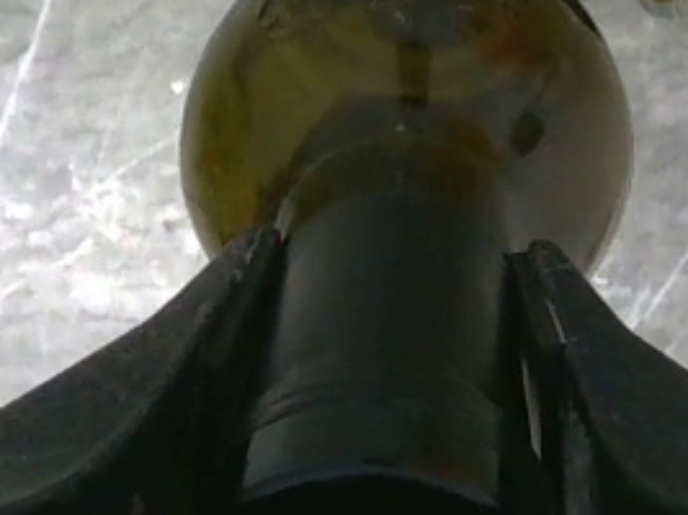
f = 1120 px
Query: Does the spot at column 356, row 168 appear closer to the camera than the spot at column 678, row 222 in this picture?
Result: Yes
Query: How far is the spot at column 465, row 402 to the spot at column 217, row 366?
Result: 0.9 inches
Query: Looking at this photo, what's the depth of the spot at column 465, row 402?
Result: 4.0 inches
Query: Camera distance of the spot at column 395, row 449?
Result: 3.6 inches
